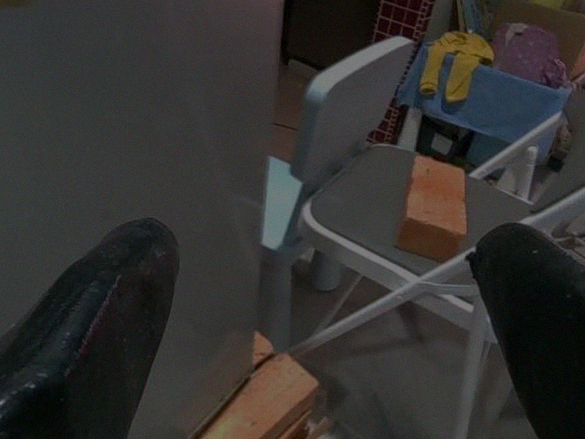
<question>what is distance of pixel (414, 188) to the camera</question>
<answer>0.798 m</answer>
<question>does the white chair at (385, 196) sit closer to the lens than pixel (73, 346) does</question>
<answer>no</answer>
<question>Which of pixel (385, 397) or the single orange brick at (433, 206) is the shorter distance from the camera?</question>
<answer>the single orange brick at (433, 206)</answer>
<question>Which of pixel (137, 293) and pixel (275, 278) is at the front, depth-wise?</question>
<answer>pixel (137, 293)</answer>
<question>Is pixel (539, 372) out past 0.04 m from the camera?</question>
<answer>yes</answer>
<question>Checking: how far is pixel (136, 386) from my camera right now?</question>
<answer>0.082 m</answer>
